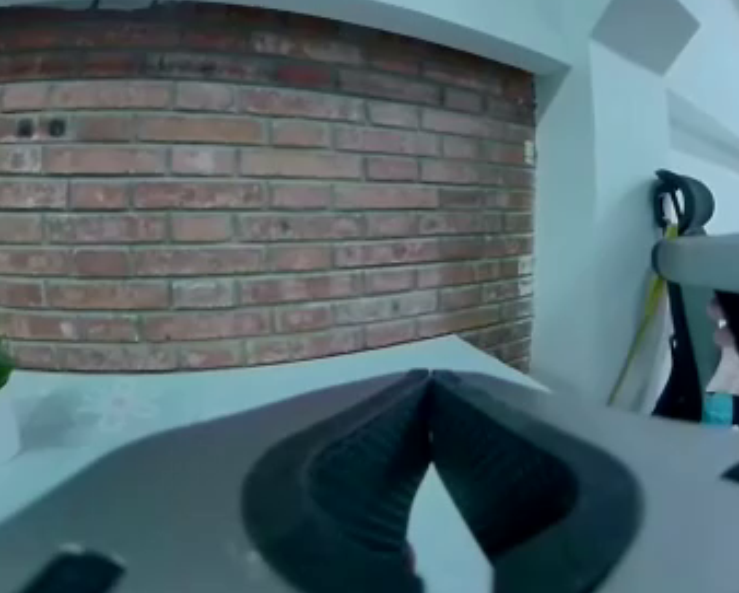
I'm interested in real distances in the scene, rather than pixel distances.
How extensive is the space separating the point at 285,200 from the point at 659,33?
1.013m

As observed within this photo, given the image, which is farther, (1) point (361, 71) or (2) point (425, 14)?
(1) point (361, 71)

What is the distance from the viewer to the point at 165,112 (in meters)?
0.485

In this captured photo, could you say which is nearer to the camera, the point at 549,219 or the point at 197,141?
the point at 197,141

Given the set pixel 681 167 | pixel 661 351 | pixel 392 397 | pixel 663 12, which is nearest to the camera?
pixel 392 397

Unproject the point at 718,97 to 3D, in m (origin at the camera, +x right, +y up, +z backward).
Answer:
(1.573, 0.814, -0.789)

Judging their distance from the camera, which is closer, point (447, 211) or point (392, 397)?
point (392, 397)

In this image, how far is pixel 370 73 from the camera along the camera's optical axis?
0.562 meters

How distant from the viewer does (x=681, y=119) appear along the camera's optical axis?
0.830 meters

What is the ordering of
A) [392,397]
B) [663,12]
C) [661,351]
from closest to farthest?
[392,397], [663,12], [661,351]

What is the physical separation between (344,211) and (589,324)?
612 millimetres

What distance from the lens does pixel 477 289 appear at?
76.7 centimetres

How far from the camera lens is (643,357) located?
2.507ft

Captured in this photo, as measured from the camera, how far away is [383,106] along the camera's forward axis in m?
0.589

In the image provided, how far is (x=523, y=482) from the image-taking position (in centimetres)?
7.2

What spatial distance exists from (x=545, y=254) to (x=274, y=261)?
64.4 centimetres

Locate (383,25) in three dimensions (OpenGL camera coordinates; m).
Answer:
(0.007, 0.498, -0.480)

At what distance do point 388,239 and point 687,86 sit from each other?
124.8 centimetres

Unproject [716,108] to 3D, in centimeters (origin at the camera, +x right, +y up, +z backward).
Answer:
(151.3, 74.0, -78.9)

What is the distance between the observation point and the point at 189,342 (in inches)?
23.70

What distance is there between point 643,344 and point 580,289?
12.56 inches

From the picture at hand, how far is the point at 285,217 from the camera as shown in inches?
23.47

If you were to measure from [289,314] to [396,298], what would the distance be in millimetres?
219
